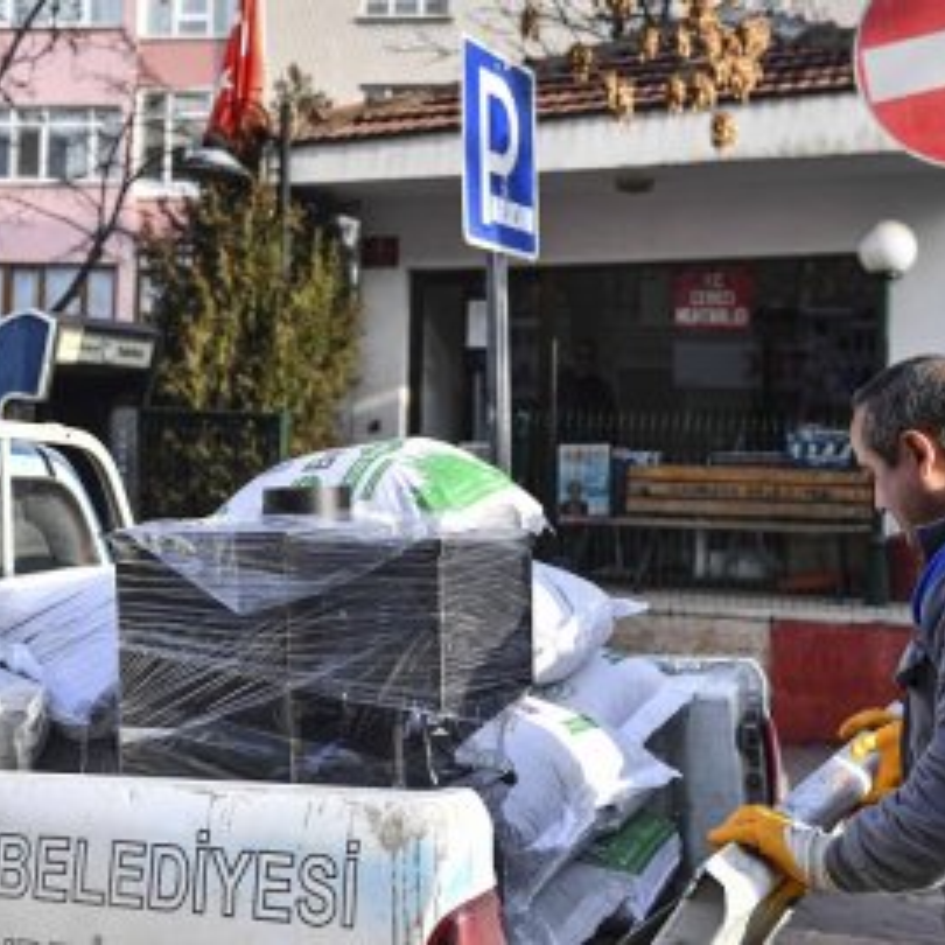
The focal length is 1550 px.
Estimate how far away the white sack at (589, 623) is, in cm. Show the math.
Edges: (541, 561), (541, 686)
Real span ≈ 25.5 cm
Span in the image = 686 − 561 = 125 px
Distance from the camera = focal length × real span ÷ span in the image = 1550 × 25.5 ÷ 125 = 316.2 cm
